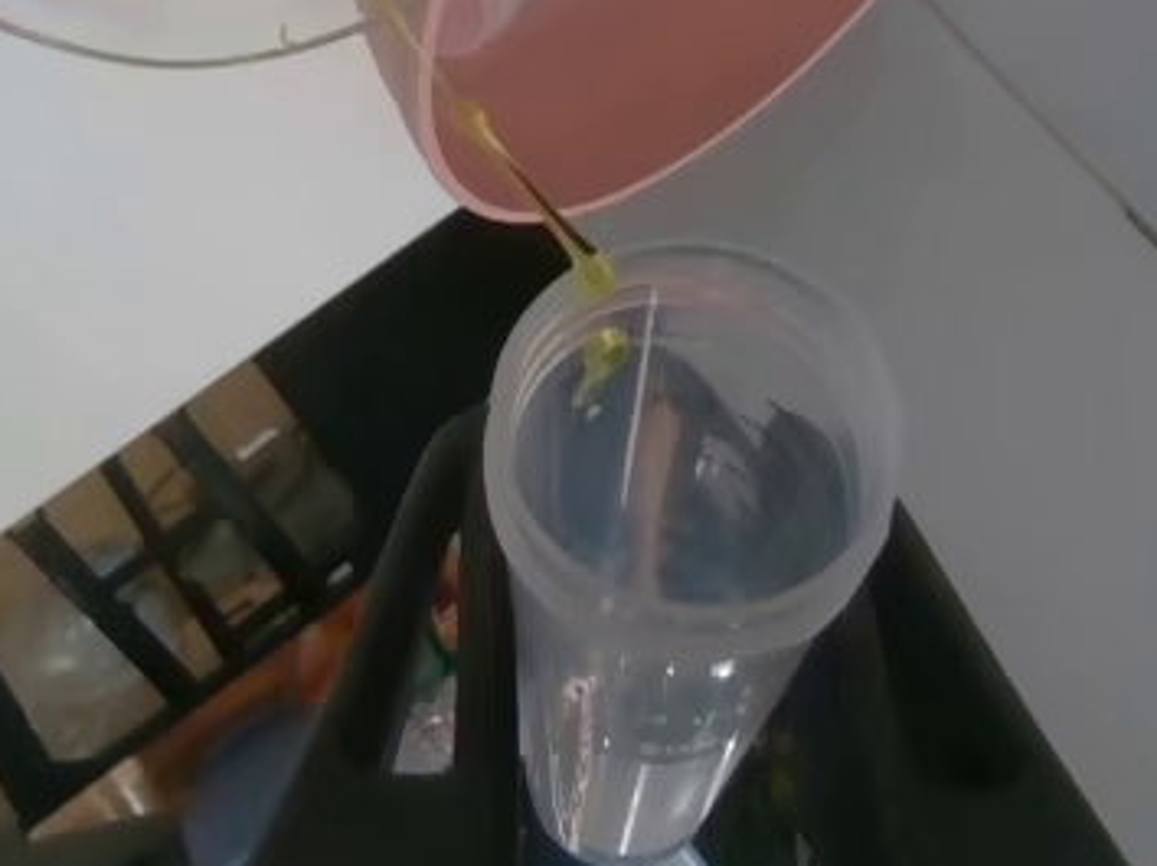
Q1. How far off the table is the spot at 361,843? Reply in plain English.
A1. Its height is 0.164m.

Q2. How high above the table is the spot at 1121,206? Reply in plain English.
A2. It's 0.141m up.

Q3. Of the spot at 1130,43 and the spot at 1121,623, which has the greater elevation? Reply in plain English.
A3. It's the spot at 1121,623.

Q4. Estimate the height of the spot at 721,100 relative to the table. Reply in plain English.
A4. It's 0.070m up.

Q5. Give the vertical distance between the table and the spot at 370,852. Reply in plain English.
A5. It's 0.165m up.

